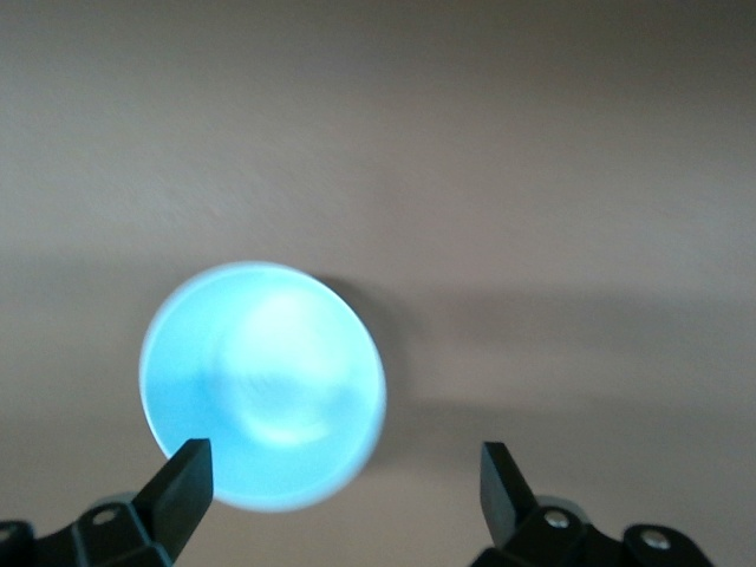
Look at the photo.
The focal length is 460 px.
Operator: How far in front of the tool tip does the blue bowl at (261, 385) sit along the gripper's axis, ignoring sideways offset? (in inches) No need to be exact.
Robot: About 4 inches
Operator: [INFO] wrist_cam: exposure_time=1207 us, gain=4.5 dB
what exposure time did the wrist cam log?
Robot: The wrist cam logged an exposure time of 1207 us.
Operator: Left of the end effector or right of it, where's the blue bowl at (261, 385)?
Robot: Left
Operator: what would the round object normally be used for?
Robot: holding food
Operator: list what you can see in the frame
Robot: There's a round light blue bowl, a plain greyish-beige surface and two black gripper fingers.
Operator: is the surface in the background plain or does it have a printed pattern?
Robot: It's plain, with no printed pattern, just soft shadows across it.
